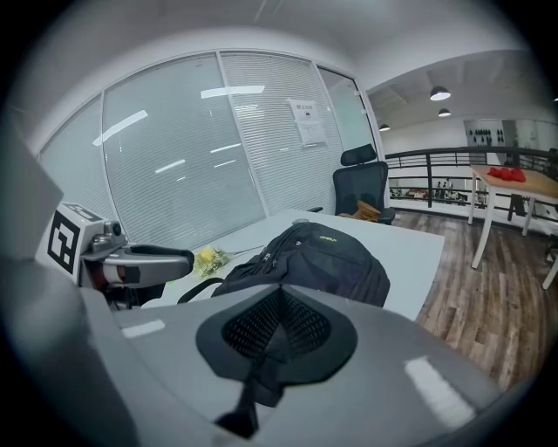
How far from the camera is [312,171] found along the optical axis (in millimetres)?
1207

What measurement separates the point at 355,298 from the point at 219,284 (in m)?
0.398

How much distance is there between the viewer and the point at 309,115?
108.9 centimetres

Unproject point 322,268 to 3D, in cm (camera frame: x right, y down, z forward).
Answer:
(9.2, 10.6, 27.7)

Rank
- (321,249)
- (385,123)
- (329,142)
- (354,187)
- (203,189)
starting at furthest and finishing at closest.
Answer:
(385,123) → (329,142) → (354,187) → (203,189) → (321,249)

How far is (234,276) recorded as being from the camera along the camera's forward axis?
332mm

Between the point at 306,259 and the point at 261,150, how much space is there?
95.8 cm

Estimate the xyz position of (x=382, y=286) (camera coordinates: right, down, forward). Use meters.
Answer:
(0.185, 0.120, 0.191)

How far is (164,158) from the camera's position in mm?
692

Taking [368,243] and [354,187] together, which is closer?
[368,243]

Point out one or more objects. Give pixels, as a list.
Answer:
- black strap (248, 397)

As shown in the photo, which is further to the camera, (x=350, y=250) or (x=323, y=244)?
(x=323, y=244)

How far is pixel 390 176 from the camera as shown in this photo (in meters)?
2.276

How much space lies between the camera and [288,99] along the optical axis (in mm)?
982

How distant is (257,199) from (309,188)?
52.0cm

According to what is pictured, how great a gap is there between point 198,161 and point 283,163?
0.672m

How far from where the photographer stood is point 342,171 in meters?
1.181

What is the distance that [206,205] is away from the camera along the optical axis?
0.875m
